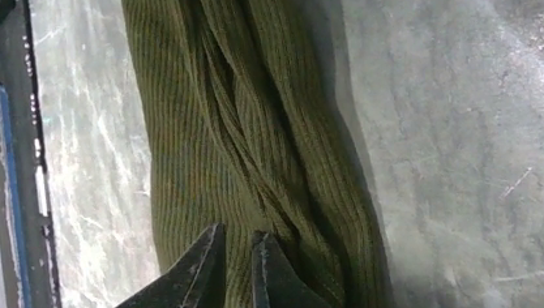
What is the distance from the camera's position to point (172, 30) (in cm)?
16.5

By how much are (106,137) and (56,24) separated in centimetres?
8.4

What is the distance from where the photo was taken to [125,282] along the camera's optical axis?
0.256 metres

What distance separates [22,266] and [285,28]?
12.78 inches

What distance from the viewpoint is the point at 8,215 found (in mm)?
392

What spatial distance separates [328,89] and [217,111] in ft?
0.100

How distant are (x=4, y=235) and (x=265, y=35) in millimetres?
349

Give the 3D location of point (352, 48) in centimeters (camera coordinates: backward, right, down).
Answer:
(-13.7, 1.9, -2.5)

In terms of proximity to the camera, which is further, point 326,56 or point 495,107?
point 326,56

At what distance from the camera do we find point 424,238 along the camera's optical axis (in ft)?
0.408

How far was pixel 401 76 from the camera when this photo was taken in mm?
126

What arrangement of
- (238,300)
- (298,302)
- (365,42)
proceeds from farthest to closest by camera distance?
1. (238,300)
2. (365,42)
3. (298,302)

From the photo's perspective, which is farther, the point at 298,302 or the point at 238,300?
the point at 238,300

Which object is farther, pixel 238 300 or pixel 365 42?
pixel 238 300

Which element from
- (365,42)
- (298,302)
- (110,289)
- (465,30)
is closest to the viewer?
(298,302)

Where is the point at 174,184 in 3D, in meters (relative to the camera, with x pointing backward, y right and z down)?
(-0.172, -0.030, 0.009)

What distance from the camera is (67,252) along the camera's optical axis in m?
0.319

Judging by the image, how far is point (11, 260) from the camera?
0.405 m

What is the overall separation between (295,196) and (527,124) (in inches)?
2.15

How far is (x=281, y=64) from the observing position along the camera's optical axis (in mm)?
139

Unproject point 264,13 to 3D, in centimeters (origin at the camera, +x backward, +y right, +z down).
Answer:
(-14.0, -0.2, -3.4)

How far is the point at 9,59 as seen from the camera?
1.226 feet

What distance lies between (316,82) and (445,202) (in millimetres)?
43
